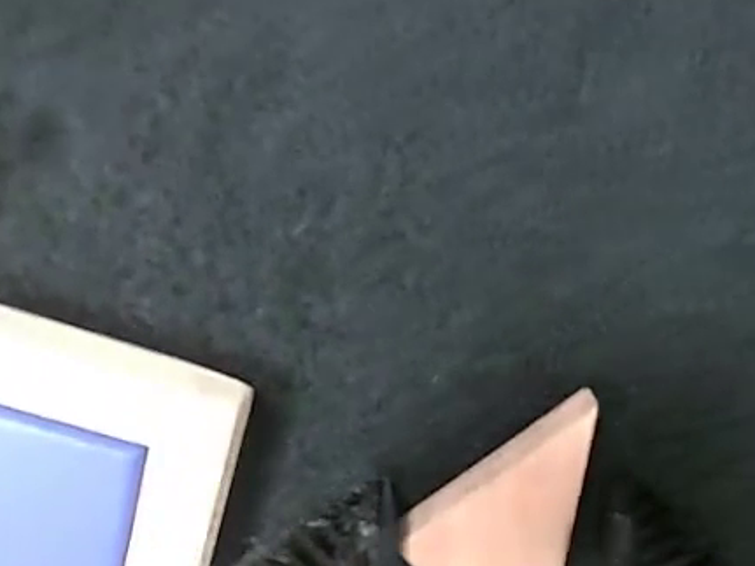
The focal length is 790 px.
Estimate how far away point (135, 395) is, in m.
0.11
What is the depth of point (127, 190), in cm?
10.3
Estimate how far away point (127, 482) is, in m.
0.11
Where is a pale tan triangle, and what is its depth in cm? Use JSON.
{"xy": [503, 551], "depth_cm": 12.1}
